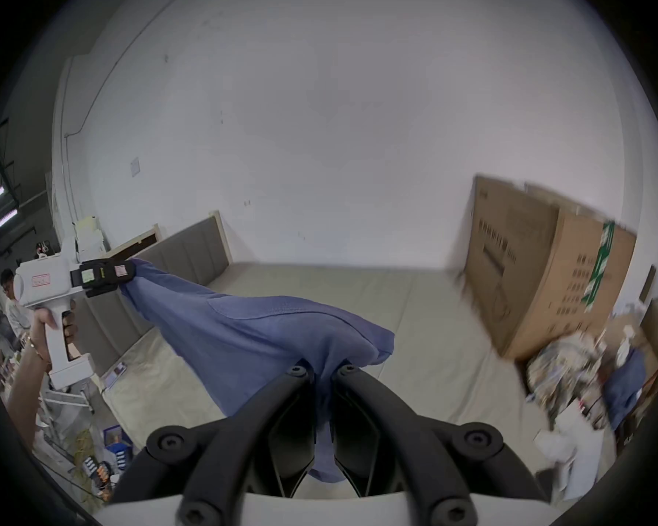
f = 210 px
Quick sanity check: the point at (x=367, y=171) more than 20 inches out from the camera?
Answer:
yes
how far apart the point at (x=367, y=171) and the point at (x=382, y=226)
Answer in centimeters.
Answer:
28.3 centimeters
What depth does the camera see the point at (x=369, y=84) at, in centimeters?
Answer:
71.9 centimeters
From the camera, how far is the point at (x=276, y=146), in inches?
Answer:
38.8 inches
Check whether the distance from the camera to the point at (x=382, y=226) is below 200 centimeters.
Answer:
yes
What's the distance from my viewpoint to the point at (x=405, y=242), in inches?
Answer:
40.7 inches
